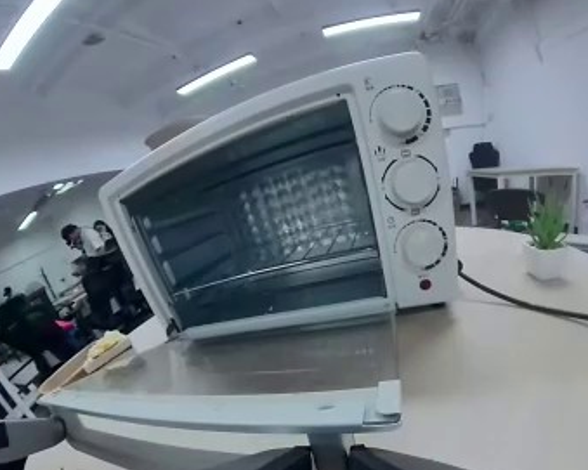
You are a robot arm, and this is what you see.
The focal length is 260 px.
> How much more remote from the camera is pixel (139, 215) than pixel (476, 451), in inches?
10.7
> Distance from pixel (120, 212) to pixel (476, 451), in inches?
18.1
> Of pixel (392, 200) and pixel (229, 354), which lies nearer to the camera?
pixel (392, 200)
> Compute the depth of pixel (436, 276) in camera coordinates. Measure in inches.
9.6
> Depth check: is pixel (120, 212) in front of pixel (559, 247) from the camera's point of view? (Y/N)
N
